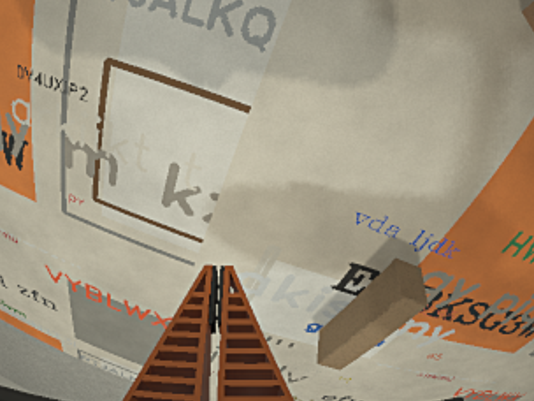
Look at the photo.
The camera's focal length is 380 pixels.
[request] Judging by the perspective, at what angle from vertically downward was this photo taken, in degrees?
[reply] approx. 39°
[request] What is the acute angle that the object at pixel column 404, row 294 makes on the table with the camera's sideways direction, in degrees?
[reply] approx. 66°
